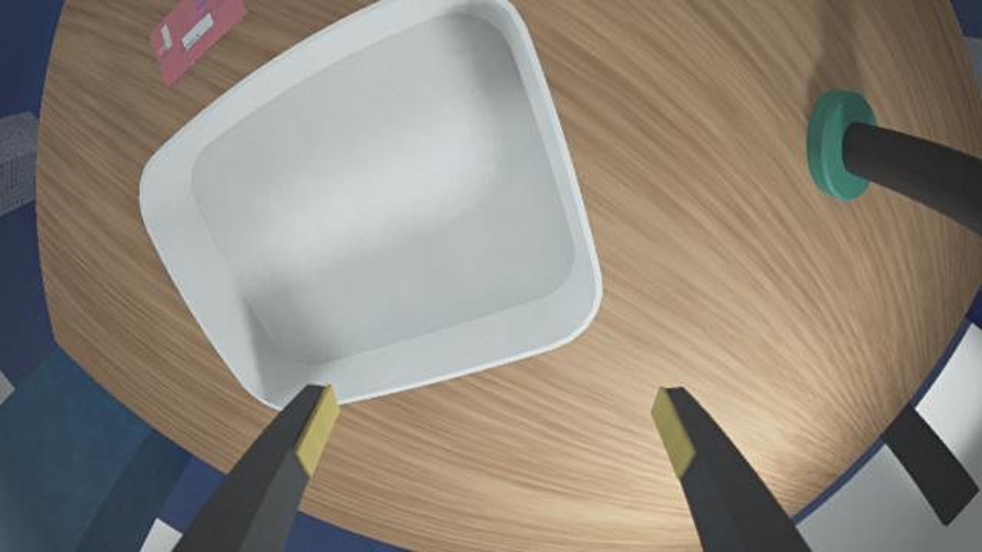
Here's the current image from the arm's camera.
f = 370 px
Give me the side offset to the card, measured from the fingertips. I need it in m. Round it. -> Left 0.21m
Do you know how far the fingertips are from the bin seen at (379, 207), in m? Round it. -> 0.16m
Determine the lateral and vertical displacement of the end effector required to align it with point (597, 417) in the gripper's frame. I need it in m. Round it. -> Right 0.09m, down 0.17m
Tell me the gap between the fingertips and point (430, 419). I need it in m. Round it. -> 0.23m
Would the gripper still be short of the card after advancing 0.06m in the direction it points? (Y/N) -> Y
